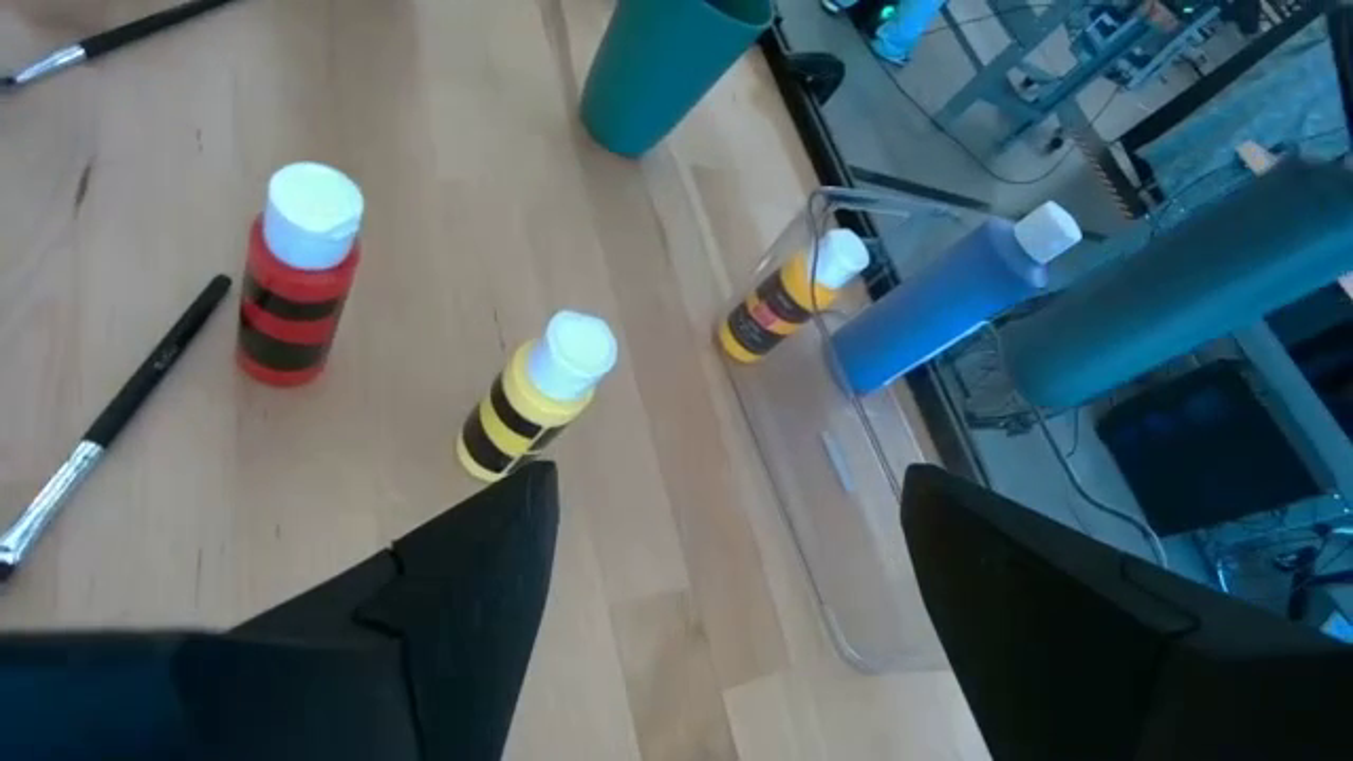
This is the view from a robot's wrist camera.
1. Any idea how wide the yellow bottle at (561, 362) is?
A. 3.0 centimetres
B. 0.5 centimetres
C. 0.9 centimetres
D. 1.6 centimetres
A. 3.0 centimetres
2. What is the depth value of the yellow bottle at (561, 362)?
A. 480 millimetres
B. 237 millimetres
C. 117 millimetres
B. 237 millimetres
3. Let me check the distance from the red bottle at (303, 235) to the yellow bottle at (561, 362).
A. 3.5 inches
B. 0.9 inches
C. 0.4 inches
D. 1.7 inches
A. 3.5 inches
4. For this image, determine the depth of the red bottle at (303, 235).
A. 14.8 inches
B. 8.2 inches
B. 8.2 inches
